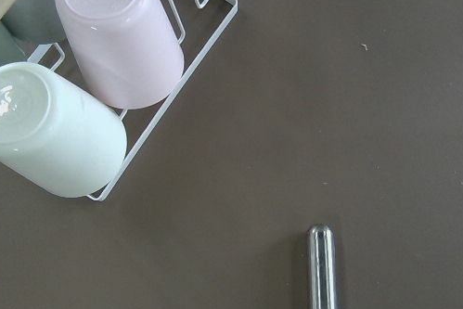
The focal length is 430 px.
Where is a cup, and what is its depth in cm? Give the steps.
Position in the image: (32, 119)
Edges: (20, 173), (75, 85)
Size in the image = √((75 − 20)² + (173 − 85)²) = 104 px
True size ≈ 6.1 cm
Distance = focal length × true size / size in the image = 430 × 6.1 / 104 = 25.2 cm
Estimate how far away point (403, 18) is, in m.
0.425
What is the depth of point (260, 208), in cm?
39.6
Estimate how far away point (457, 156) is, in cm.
40.4
